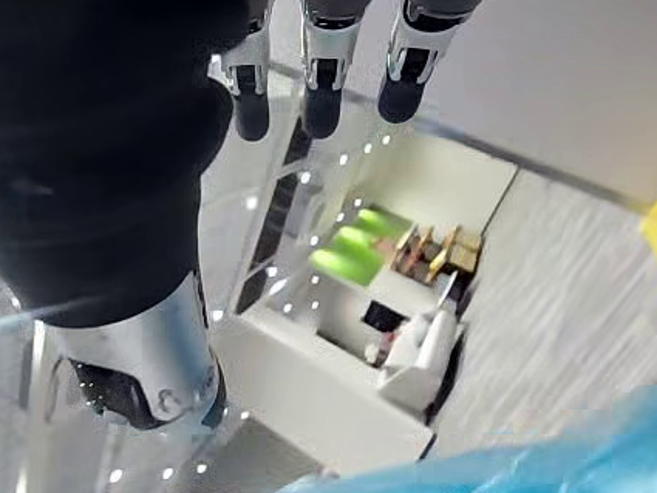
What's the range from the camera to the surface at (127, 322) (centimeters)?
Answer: 13.4 centimetres
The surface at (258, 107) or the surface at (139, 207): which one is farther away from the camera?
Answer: the surface at (258, 107)
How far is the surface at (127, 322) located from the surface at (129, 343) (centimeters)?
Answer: 1.1 centimetres
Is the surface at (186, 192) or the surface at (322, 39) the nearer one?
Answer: the surface at (186, 192)
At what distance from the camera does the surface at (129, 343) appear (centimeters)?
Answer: 14.1 centimetres
